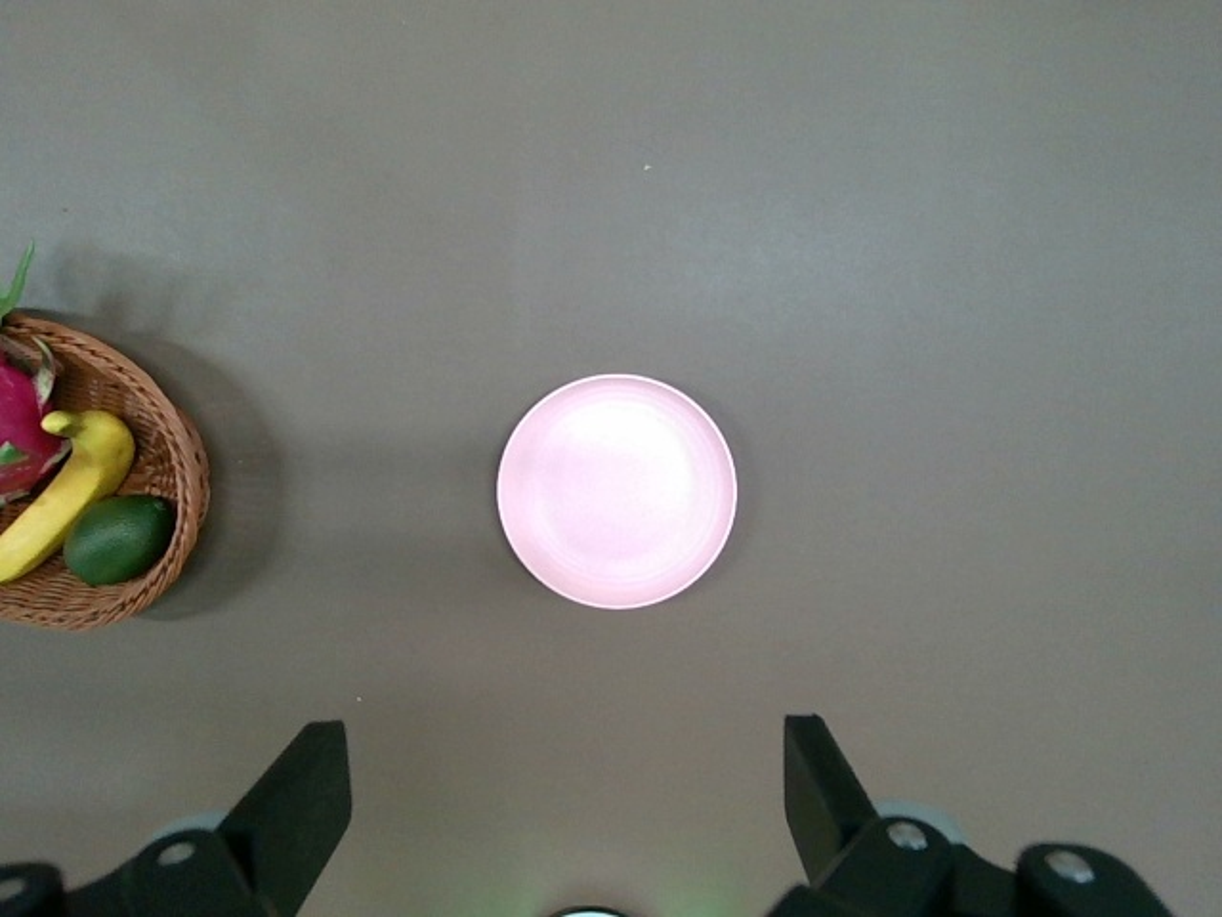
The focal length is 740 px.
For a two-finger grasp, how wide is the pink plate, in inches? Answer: 7.7 in.
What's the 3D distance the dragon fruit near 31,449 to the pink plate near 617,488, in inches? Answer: 18.0 in.
